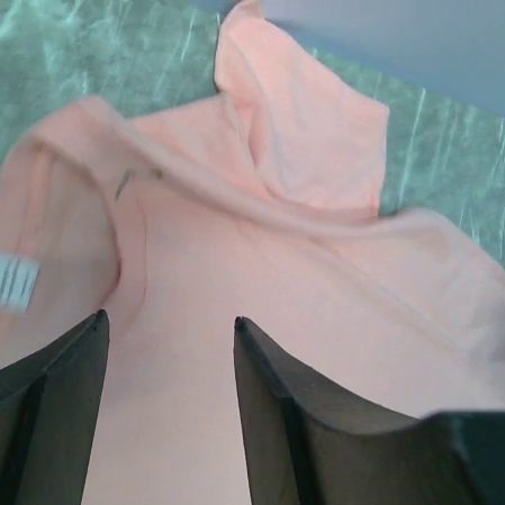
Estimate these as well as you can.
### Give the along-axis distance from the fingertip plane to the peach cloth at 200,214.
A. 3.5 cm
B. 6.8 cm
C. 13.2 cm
C. 13.2 cm

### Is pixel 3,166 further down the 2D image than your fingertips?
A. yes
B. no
B. no

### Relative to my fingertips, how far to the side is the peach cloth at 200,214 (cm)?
right: 1.3 cm

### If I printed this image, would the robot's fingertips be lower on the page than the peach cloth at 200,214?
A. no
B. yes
B. yes

